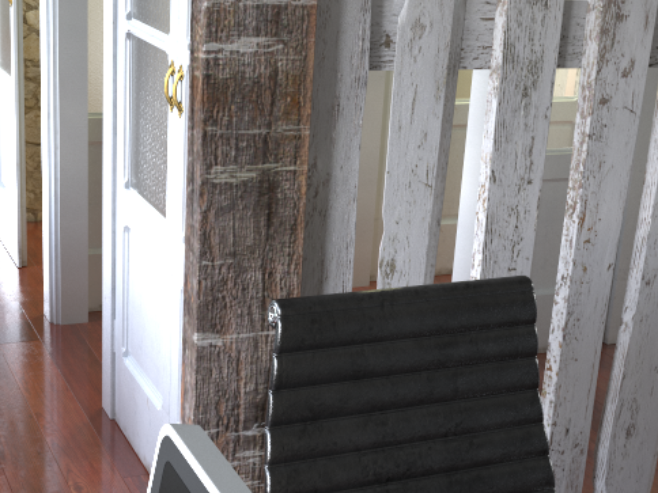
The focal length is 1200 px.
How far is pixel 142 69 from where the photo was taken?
121 inches

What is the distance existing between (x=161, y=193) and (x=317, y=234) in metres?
1.10

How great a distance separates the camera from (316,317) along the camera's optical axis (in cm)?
164

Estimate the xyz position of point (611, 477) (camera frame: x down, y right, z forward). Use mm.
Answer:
(472, 576, 2448)

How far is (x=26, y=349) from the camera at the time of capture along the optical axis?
4009 millimetres

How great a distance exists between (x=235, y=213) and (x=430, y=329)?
0.37 metres

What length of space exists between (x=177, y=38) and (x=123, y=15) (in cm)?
46

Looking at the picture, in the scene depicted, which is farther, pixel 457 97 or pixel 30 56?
pixel 457 97

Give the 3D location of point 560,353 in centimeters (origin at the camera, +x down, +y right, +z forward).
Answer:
(20, 44, 229)

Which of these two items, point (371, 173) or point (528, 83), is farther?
point (371, 173)

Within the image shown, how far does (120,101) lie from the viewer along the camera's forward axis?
3228 millimetres

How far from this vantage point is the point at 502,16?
2.02 meters

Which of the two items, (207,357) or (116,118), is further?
(116,118)

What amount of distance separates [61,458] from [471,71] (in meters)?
4.25

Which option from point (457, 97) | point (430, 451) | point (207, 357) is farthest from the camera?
point (457, 97)

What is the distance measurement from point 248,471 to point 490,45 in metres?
0.83

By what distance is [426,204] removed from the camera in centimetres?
206

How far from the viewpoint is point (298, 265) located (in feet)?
6.37

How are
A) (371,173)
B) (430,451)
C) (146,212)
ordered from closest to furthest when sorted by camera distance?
(430,451) < (146,212) < (371,173)

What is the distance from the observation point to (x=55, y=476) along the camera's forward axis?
320 centimetres

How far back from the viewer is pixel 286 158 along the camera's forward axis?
6.15 feet

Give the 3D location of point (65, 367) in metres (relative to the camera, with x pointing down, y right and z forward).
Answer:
(0.39, -0.85, 3.89)

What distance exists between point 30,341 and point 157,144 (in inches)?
53.2
